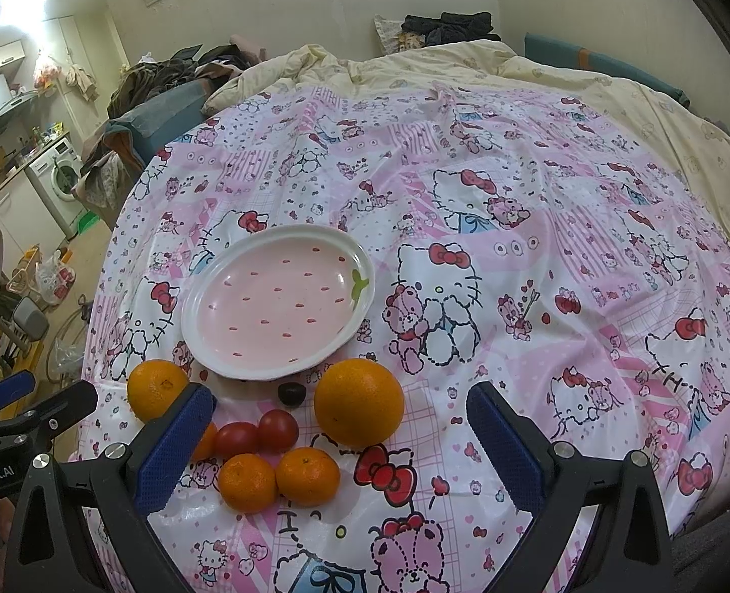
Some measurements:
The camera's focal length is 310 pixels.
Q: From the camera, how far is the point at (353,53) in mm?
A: Roughly 1202 mm
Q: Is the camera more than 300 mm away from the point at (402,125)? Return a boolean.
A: True
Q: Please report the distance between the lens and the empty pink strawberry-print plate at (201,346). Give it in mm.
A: Roughly 251 mm
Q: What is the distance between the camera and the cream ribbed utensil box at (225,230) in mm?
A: No cream ribbed utensil box in view
